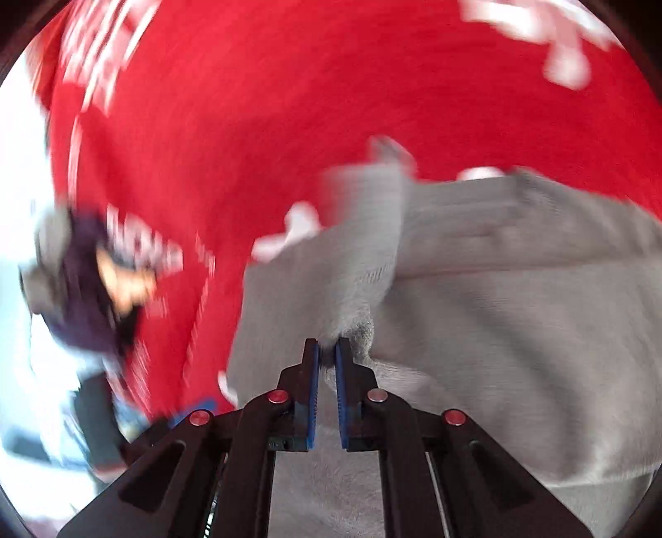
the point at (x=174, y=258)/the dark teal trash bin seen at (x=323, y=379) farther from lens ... no dark teal trash bin in this image
closest between the point at (x=162, y=121) and the point at (x=184, y=197) ... point at (x=162, y=121)
red cloth pixel ... (x=269, y=124)
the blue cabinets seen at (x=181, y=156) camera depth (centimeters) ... no blue cabinets in this image
